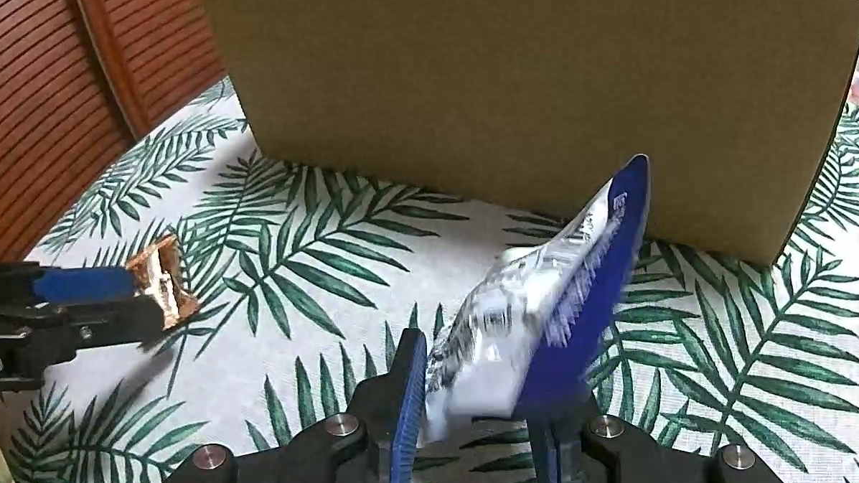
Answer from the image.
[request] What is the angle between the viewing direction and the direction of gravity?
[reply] Approx. 46°
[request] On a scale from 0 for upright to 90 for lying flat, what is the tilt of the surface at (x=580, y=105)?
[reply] Approx. 3°
